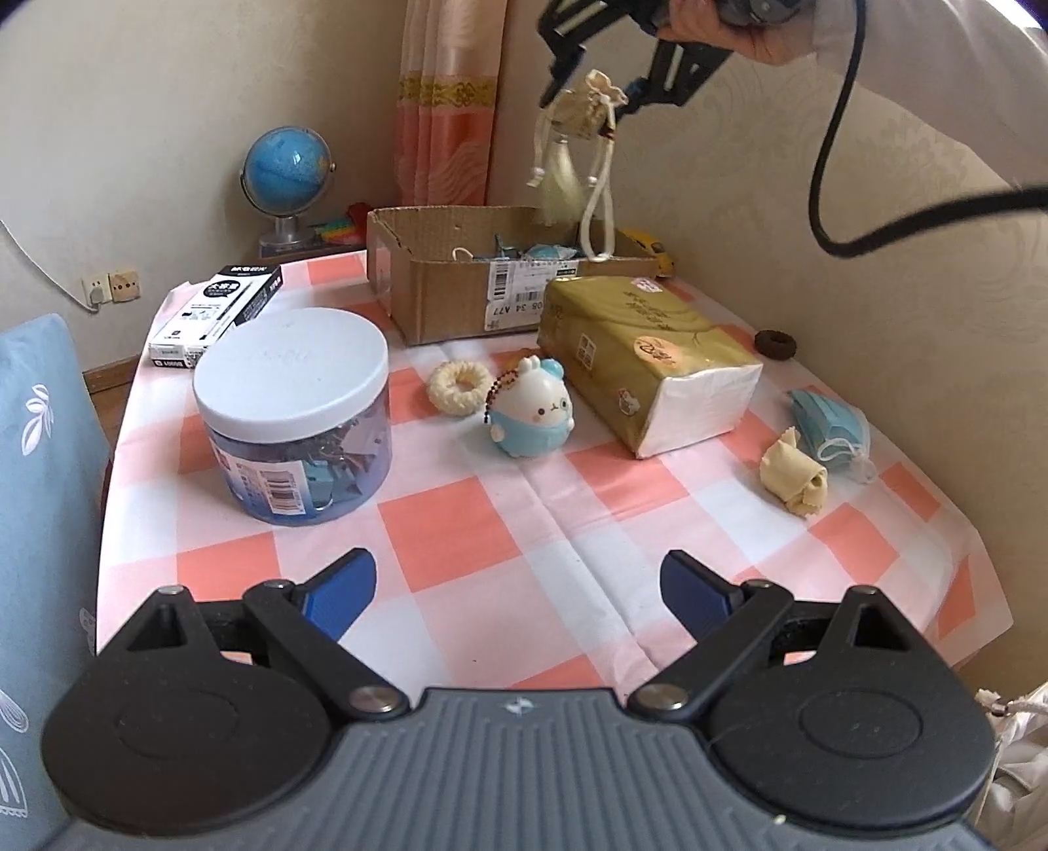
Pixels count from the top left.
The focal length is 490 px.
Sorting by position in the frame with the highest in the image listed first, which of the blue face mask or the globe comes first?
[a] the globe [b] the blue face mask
a
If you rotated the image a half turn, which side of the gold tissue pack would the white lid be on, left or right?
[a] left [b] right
b
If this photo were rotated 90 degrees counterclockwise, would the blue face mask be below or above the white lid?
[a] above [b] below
a
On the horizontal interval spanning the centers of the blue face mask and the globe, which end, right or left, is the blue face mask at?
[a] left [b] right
b
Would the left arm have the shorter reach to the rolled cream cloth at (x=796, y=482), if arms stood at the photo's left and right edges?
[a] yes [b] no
b
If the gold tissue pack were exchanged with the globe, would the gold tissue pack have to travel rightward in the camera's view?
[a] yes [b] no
b
